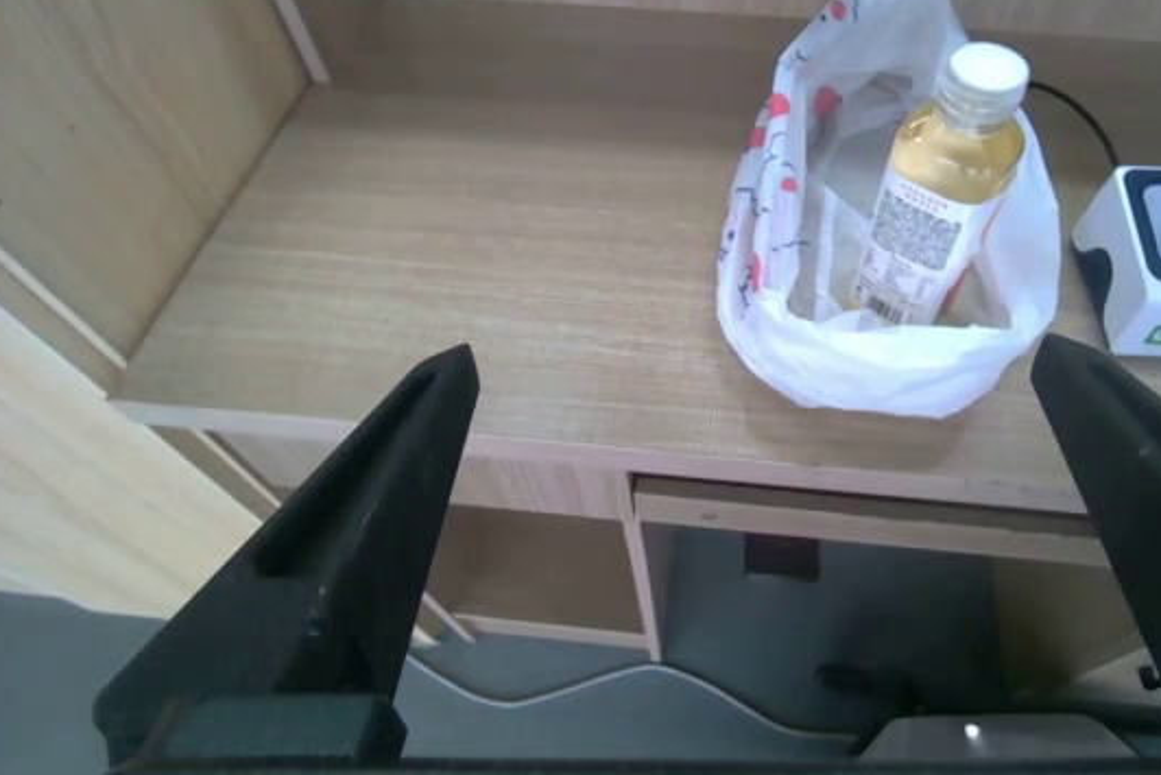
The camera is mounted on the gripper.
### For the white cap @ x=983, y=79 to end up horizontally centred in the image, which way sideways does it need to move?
Left

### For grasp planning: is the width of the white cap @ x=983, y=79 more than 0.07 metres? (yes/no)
No

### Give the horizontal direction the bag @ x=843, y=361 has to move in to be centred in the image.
Left

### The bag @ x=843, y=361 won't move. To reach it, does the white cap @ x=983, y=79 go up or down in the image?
Down

